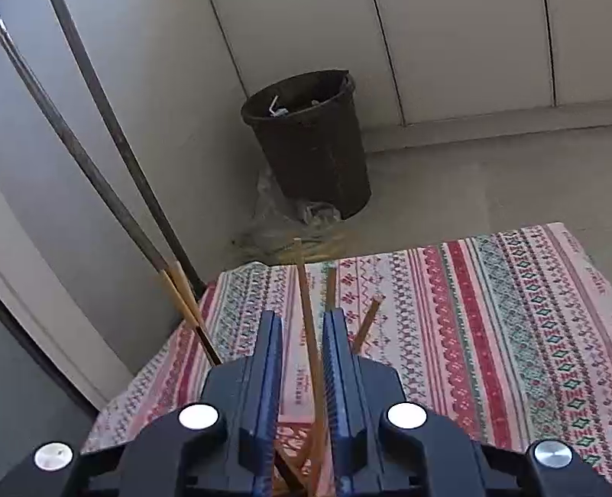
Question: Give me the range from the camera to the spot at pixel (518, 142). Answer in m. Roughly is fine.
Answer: 1.13 m or so.

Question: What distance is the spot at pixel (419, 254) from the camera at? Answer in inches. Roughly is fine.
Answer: Maybe 21 in.

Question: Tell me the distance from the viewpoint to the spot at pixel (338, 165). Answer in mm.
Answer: It's roughly 1006 mm from the lens.

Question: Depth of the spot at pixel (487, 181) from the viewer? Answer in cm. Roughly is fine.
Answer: The spot at pixel (487, 181) sits about 105 cm away.

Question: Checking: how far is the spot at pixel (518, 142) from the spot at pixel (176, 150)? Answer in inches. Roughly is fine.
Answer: I get 34 in.

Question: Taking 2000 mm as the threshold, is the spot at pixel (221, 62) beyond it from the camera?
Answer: no

